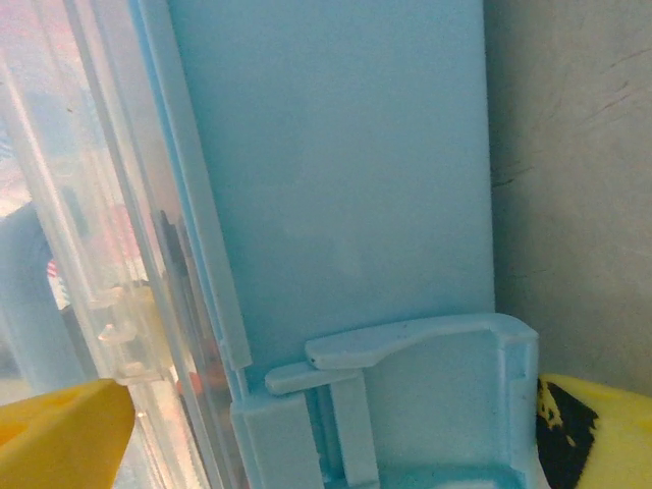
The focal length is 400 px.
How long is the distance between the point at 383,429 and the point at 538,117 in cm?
8.2

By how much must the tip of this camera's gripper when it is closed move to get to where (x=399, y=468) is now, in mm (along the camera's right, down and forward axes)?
(17, 17, 0)

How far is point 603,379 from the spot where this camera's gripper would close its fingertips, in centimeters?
6.5

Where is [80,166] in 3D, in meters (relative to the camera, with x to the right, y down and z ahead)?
(-0.057, -0.019, 0.095)

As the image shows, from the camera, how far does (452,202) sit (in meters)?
0.086

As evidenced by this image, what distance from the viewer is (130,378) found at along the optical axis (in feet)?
0.355

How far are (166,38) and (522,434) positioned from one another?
10.7 cm

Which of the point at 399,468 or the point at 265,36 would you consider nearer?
the point at 265,36

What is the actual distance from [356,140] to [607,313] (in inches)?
2.68

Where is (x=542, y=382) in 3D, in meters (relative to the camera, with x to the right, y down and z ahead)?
(0.048, 0.030, 0.086)

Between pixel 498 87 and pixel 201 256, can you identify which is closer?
pixel 201 256

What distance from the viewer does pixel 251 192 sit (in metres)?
0.079

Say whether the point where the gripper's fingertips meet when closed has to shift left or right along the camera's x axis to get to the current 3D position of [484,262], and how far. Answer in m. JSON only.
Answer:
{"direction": "right", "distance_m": 0.036}

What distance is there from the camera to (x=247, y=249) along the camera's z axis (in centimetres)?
8.0

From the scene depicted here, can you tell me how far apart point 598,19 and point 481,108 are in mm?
25

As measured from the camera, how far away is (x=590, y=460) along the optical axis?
0.072 m

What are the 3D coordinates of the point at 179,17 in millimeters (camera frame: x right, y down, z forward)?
(-24, -39, 68)

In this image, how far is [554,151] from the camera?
92mm

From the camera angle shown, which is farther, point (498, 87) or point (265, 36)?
point (498, 87)

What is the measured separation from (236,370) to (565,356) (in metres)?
0.084

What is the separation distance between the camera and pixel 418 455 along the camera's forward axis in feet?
0.305

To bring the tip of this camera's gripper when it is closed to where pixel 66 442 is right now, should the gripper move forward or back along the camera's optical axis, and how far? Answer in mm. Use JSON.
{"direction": "back", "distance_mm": 21}

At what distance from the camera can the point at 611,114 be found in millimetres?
77

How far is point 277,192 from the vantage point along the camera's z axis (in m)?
0.079
